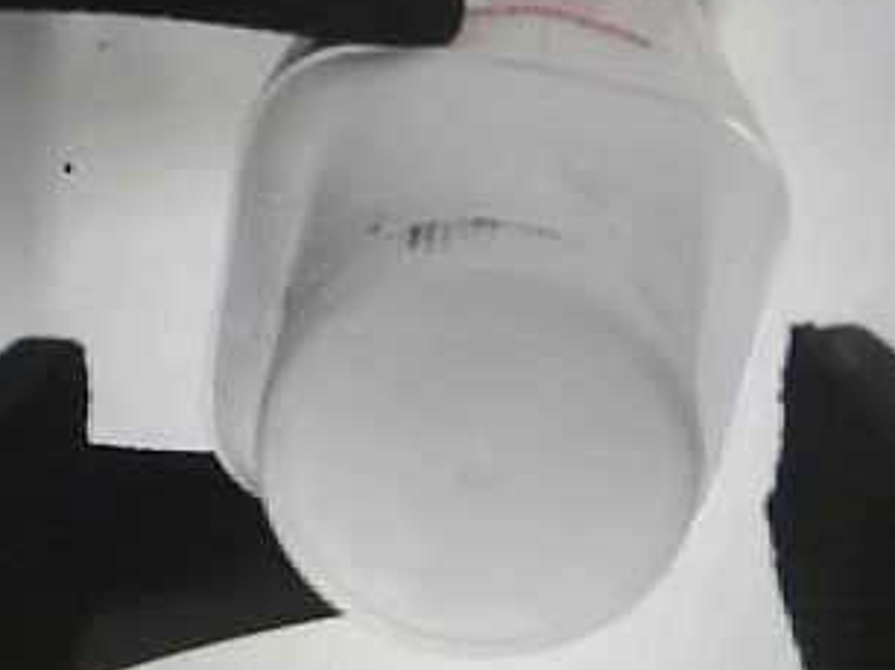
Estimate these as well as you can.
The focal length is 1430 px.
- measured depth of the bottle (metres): 0.125
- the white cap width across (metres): 0.038
